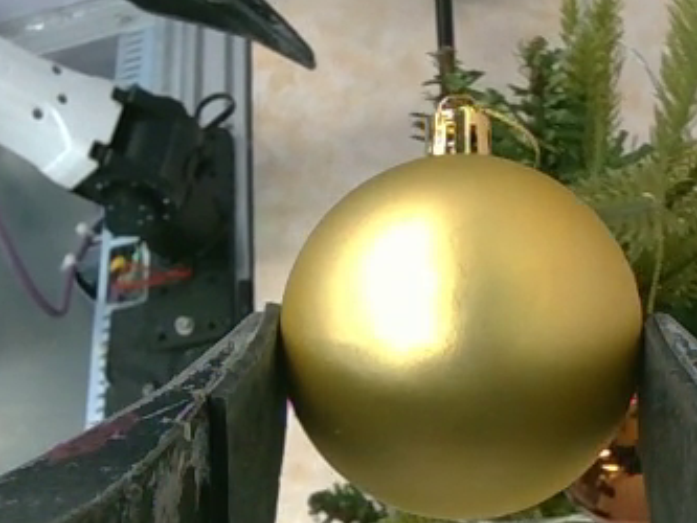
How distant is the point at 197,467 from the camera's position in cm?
9.7

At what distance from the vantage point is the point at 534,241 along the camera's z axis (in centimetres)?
12.6

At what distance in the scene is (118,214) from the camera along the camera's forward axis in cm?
66.6

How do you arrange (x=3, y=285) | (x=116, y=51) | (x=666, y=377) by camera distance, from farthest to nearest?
(x=116, y=51) → (x=3, y=285) → (x=666, y=377)

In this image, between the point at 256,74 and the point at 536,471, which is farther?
the point at 256,74

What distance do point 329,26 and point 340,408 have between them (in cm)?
74.2

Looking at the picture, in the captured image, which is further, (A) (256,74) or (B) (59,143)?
(A) (256,74)

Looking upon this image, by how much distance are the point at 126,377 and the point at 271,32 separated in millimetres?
442

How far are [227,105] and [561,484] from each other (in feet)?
2.379

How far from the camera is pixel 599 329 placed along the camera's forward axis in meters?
0.125

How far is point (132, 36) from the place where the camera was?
2.977 ft

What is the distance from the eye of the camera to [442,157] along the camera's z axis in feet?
0.458

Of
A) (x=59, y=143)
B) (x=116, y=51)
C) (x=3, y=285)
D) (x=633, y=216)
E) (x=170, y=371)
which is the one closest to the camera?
(x=633, y=216)

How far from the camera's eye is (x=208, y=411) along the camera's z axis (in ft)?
0.345

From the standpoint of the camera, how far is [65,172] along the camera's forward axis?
0.635m

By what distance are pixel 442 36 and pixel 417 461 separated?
571 millimetres

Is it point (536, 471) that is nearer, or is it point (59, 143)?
point (536, 471)

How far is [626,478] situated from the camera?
0.715 ft

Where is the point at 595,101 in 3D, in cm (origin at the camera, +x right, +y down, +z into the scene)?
(7.0, -4.5, 24.8)

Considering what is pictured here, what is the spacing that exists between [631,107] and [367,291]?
61.4 centimetres

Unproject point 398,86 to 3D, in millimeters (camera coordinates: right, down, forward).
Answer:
(45, -150, 774)

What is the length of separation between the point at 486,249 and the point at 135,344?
633 mm

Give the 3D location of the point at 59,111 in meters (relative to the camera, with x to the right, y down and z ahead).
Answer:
(-0.184, -0.098, 0.618)
